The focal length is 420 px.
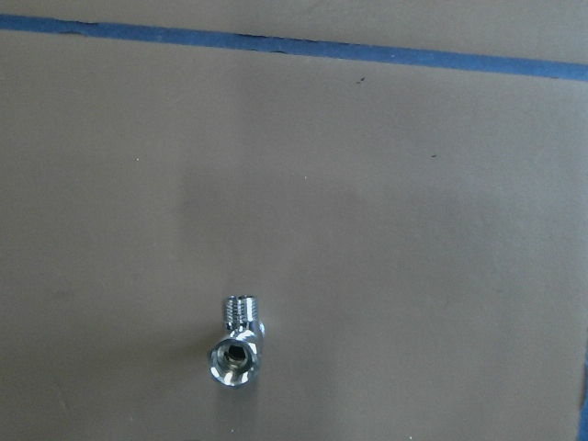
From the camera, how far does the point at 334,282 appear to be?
266 millimetres

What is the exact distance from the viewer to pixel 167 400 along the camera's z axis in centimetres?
26.7

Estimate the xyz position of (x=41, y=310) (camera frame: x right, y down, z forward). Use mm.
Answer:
(-161, 58, 270)

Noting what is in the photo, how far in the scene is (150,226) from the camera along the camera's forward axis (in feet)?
0.880

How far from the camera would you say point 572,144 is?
0.860 ft

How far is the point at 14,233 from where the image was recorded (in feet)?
0.887

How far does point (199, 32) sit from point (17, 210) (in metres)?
0.162

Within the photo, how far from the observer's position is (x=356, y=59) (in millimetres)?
265

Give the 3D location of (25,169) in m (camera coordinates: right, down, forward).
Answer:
(-0.172, -0.032, 0.270)

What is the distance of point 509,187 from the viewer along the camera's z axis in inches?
10.36

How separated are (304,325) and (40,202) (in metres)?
0.185

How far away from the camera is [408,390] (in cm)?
26.5

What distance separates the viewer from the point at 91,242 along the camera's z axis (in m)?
0.269

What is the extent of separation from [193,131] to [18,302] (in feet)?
0.512

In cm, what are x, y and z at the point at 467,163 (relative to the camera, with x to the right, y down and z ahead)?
(10.7, -3.5, 26.4)

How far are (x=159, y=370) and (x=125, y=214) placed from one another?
0.101m

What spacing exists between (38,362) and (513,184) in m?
0.319

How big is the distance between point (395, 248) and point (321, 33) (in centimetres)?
14.2
